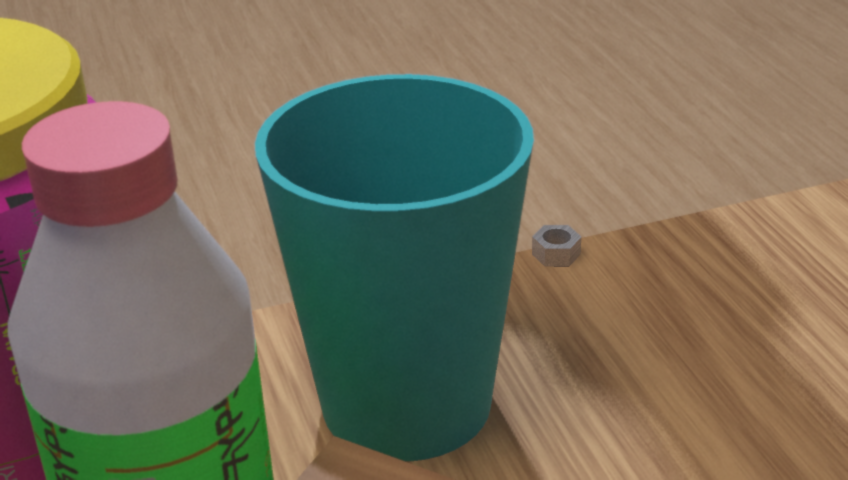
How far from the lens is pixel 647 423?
1.295 feet

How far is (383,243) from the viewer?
32.6cm

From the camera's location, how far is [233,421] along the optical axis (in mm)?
284

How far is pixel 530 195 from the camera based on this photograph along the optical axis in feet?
5.848

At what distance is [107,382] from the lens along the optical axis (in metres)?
0.261

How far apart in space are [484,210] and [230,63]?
1.899m

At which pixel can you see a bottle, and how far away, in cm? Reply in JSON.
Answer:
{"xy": [131, 313], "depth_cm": 26.0}

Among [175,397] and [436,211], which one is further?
[436,211]

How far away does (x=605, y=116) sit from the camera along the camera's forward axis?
197.3 centimetres

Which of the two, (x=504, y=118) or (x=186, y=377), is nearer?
(x=186, y=377)

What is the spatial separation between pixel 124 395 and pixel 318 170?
135 millimetres

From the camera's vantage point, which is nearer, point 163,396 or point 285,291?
point 163,396

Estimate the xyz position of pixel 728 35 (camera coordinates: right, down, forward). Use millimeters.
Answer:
(540, -363, 2212)

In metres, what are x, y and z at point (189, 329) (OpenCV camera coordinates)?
(-0.050, 0.019, 0.266)

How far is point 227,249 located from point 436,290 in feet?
4.513

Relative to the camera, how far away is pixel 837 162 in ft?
6.023

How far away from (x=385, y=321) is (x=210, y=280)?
82 mm

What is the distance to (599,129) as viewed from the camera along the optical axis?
6.360 feet
